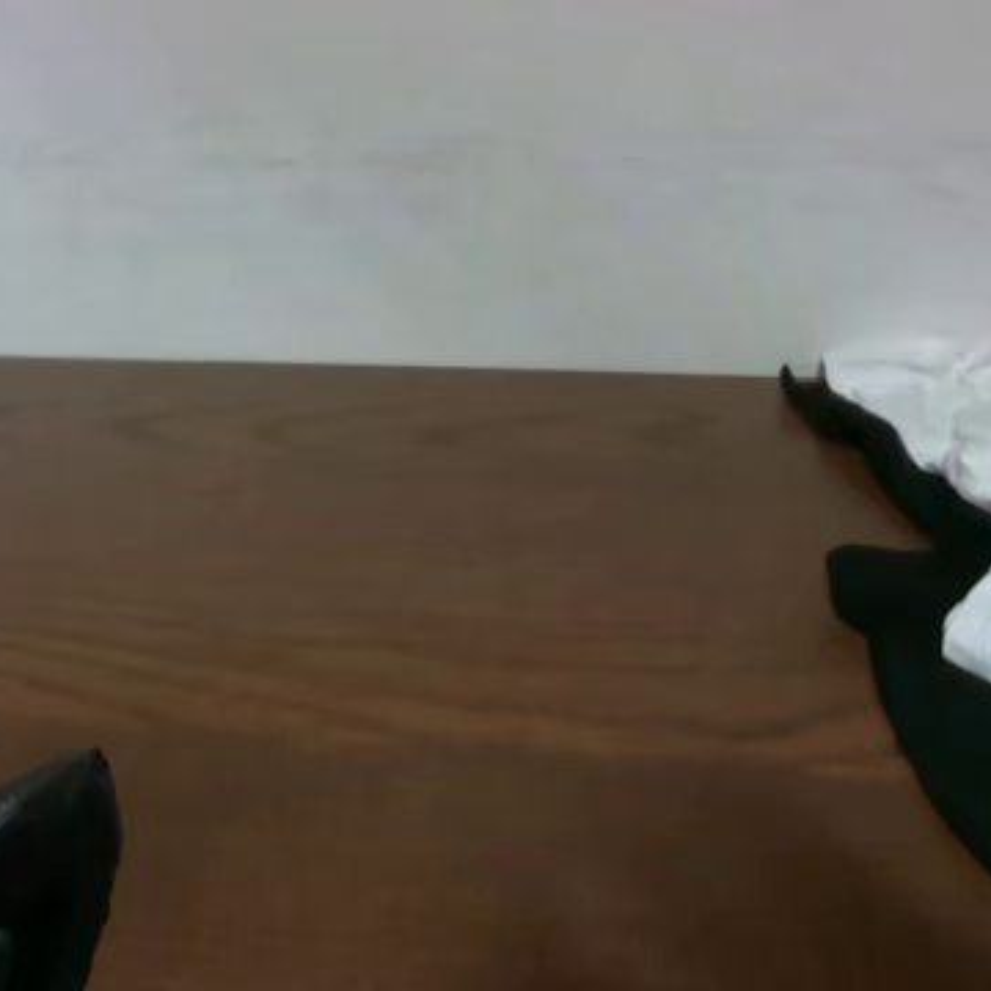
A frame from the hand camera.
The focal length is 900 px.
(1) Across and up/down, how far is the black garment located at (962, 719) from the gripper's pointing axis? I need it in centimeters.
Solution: 15.2 centimeters to the right, then 14.2 centimeters down.
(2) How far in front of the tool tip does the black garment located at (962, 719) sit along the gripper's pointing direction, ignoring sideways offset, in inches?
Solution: 7.6 inches.
